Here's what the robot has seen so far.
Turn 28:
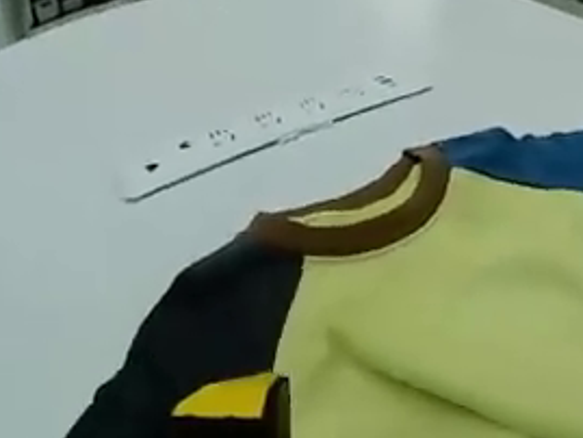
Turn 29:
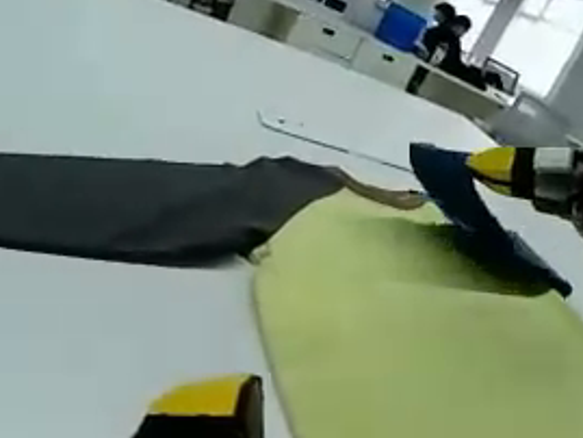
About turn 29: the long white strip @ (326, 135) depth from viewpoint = 632 mm
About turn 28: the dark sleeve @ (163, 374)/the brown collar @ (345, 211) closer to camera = the dark sleeve
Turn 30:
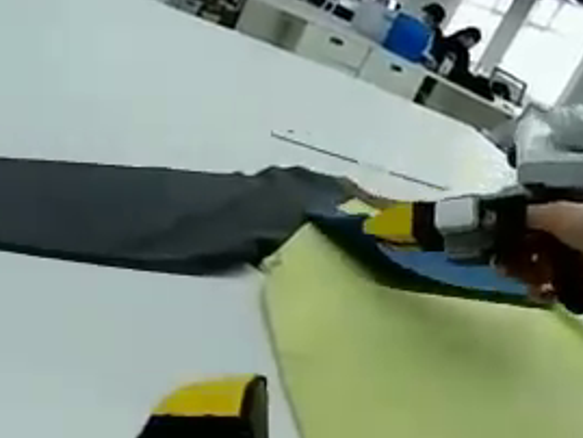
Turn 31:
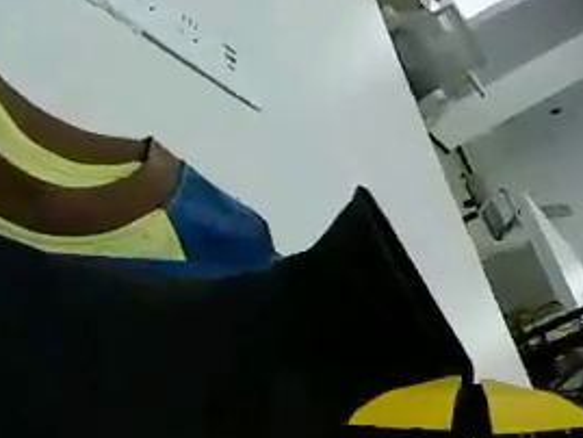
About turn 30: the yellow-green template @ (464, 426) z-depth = 253 mm
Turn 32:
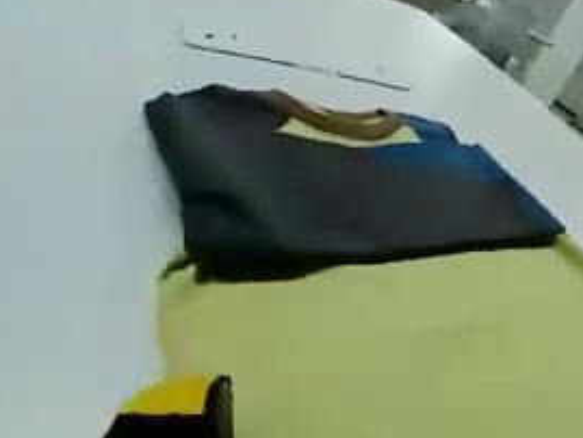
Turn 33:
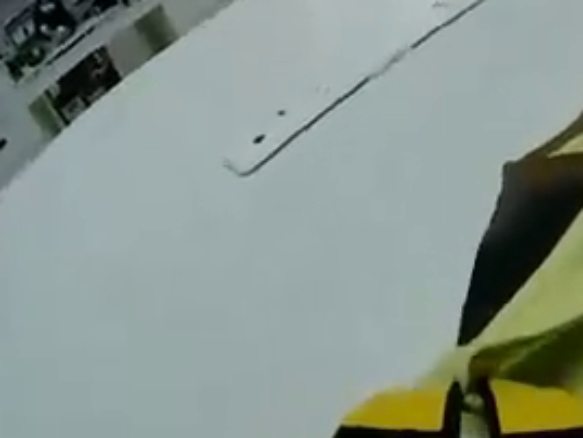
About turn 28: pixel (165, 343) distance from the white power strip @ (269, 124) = 208 mm
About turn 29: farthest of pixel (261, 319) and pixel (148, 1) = pixel (148, 1)
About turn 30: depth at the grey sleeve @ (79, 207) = 306 mm
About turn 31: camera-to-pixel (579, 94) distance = 4014 mm
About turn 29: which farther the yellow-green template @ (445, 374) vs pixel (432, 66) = pixel (432, 66)
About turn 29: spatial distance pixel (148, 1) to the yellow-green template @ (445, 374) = 974 mm
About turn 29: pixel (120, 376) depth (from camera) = 210 mm
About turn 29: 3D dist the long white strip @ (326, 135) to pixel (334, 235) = 267 mm
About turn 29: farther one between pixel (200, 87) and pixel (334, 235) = pixel (200, 87)
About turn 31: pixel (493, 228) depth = 2634 mm
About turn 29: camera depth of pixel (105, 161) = 362 mm
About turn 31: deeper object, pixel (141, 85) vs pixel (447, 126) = pixel (447, 126)
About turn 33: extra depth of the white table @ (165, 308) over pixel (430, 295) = 81 mm
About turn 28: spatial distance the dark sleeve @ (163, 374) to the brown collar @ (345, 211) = 141 mm
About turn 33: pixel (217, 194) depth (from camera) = 325 mm
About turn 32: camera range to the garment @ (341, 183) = 308 mm
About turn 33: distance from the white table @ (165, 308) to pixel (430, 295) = 159 mm
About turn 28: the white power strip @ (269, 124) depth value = 368 mm
